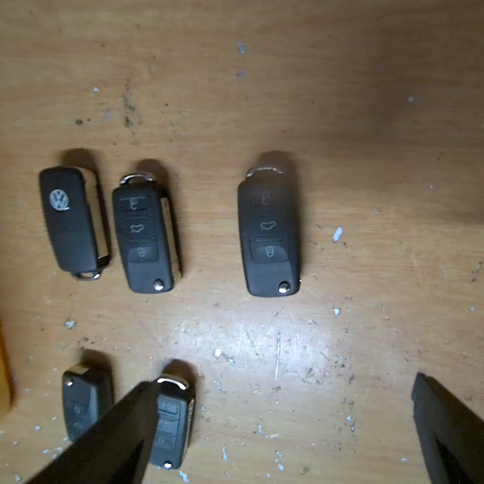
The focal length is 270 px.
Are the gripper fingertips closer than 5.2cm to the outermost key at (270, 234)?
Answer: no
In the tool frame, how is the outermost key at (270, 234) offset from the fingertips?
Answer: 0.6cm to the left; 2.5cm up; 6.9cm forward
